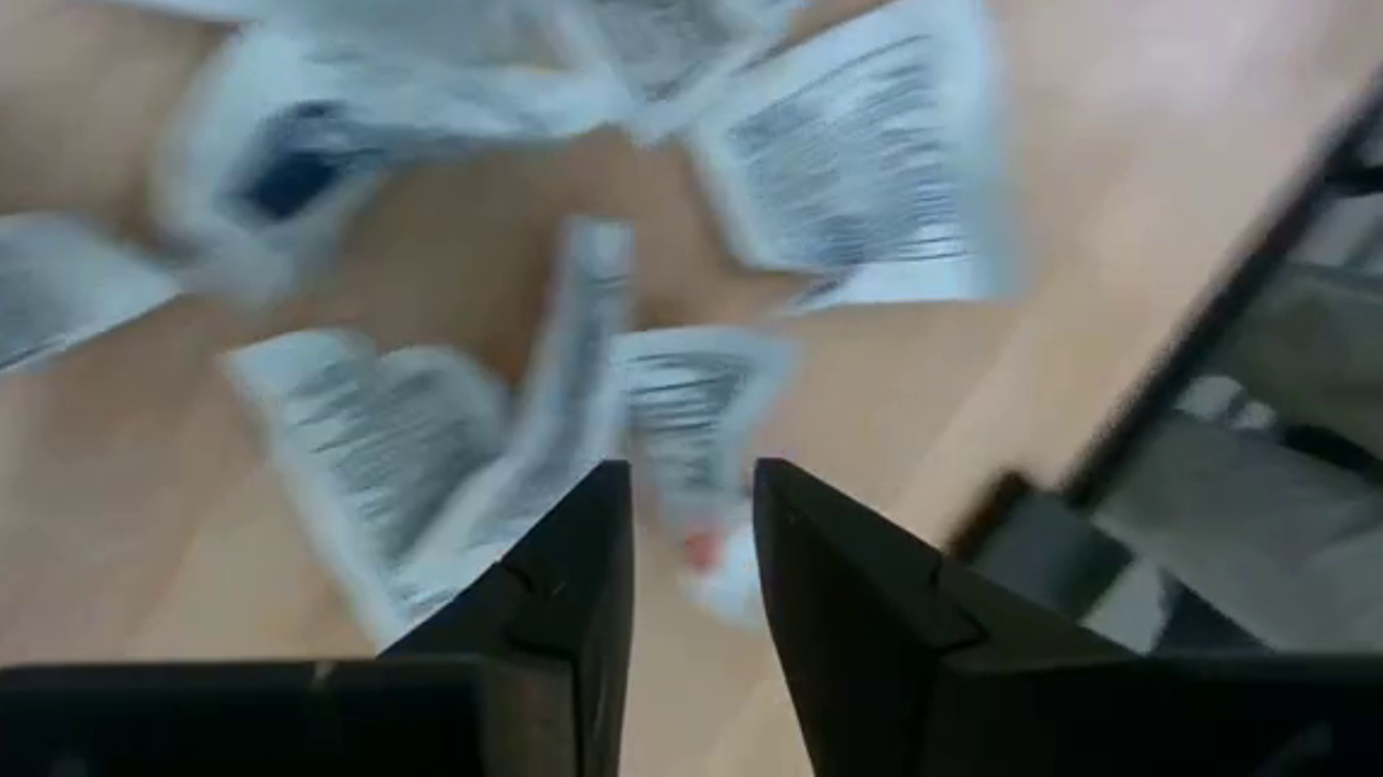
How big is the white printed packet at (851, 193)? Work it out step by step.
Actual span ≈ 4.0 cm
Endpoints: (839, 26), (859, 304)
Span in the image = √((859 − 839)² + (304 − 26)²) = 279 px
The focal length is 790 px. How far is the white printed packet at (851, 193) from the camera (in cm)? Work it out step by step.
Depth = focal length × actual span ÷ span in the image = 790 × 4.0 ÷ 279 = 11.3 cm
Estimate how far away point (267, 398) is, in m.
0.101
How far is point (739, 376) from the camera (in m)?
0.127
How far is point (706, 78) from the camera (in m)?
0.103
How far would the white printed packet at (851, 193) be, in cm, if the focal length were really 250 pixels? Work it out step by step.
Depth = focal length × actual span ÷ span in the image = 250 × 4.0 ÷ 279 = 3.6 cm
